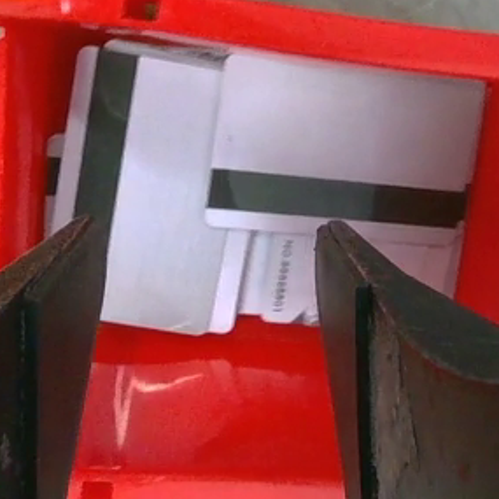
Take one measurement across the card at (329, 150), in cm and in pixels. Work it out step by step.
Real span ≈ 8.7 cm
Edge pixels: (215, 138), (473, 167)
Span in pixels = √((473 − 215)² + (167 − 138)²) = 260 px
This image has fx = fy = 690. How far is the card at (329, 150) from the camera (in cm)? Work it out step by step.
Depth = focal length × real span ÷ span in pixels = 690 × 8.7 ÷ 260 = 23.1 cm
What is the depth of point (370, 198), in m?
0.22
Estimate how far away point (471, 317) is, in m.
0.09
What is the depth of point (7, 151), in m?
0.18
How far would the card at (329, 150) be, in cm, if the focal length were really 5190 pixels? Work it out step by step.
Depth = focal length × real span ÷ span in pixels = 5190 × 8.7 ÷ 260 = 173.7 cm
